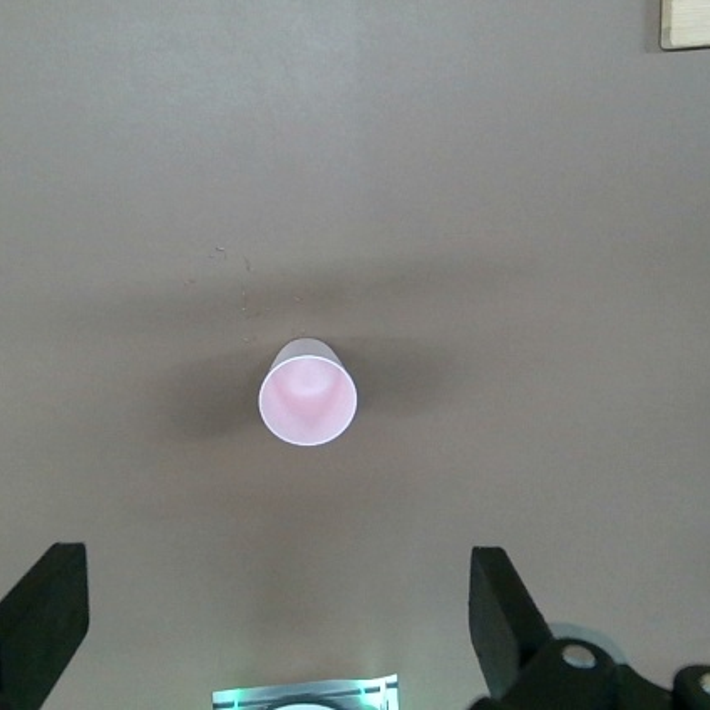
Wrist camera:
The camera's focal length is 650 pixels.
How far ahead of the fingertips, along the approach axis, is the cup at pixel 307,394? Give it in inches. 16.0 inches.
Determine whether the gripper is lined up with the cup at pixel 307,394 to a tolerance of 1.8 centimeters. No.
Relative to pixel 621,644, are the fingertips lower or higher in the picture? Higher.
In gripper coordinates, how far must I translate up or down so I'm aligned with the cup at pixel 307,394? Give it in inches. Down by 1.7 inches.
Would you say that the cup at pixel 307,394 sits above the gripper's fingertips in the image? Yes.
